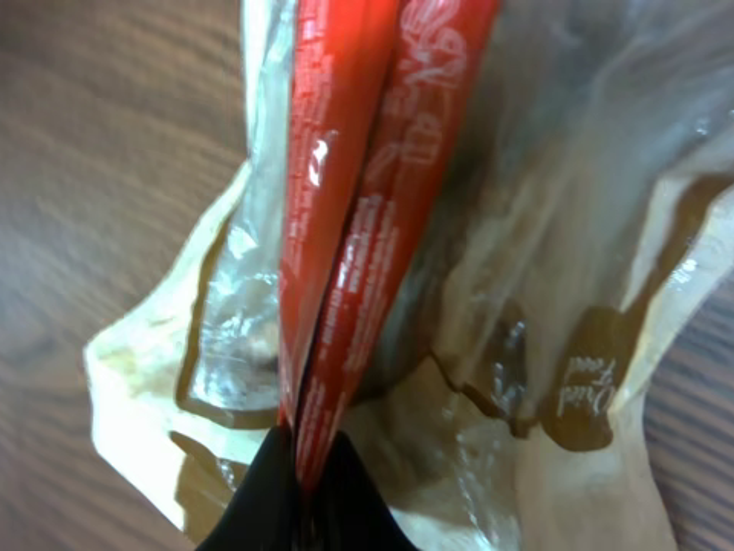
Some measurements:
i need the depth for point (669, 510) 0.10 m
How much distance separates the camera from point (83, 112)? 0.14 m
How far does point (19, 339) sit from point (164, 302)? 0.08 m
